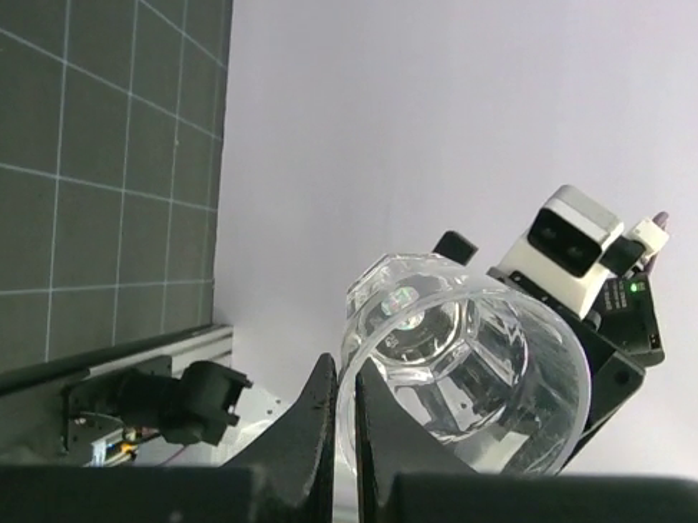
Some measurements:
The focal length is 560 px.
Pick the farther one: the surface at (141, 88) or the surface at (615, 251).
surface at (141, 88)
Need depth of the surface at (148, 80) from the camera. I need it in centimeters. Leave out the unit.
67.6
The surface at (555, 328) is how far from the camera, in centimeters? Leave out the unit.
13.9
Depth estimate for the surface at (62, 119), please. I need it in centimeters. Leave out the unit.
54.2
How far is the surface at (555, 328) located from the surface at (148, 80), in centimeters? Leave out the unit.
65.2
